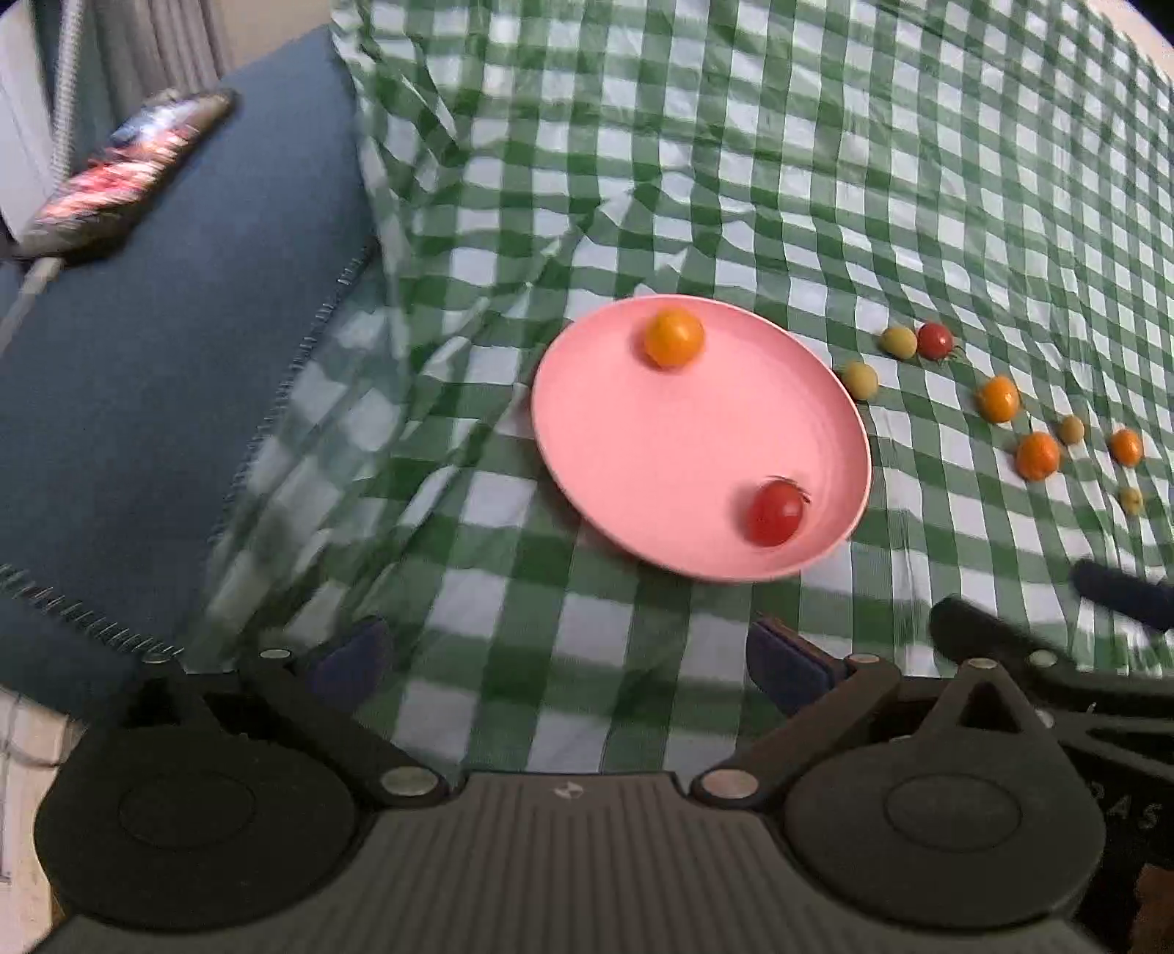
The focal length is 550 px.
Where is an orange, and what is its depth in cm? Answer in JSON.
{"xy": [674, 336], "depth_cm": 31.5}
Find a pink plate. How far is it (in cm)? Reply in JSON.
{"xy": [662, 459], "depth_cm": 29.9}
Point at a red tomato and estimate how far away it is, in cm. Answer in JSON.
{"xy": [780, 501], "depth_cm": 26.6}
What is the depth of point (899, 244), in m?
0.435
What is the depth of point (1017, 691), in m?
0.069
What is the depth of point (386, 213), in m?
0.289
